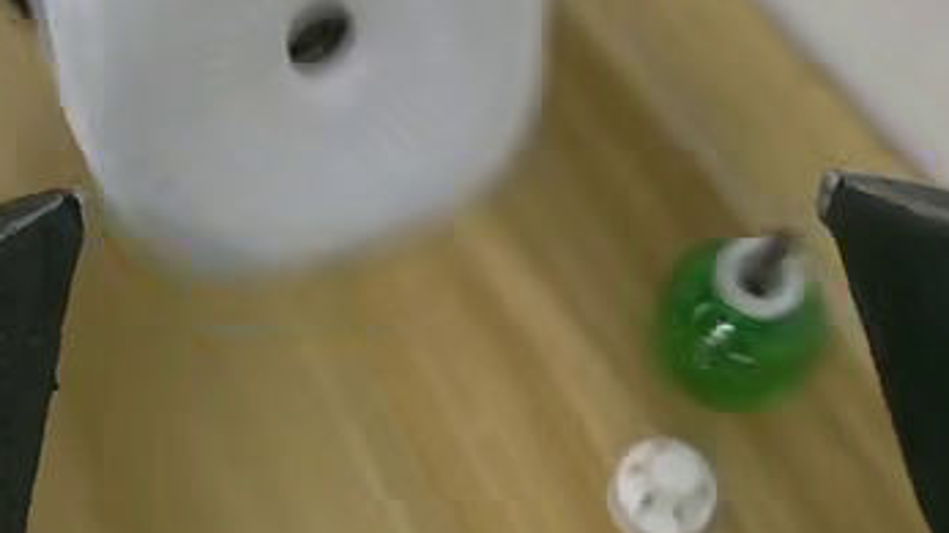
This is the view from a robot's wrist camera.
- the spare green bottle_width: 4.7 cm
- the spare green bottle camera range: 28.5 cm
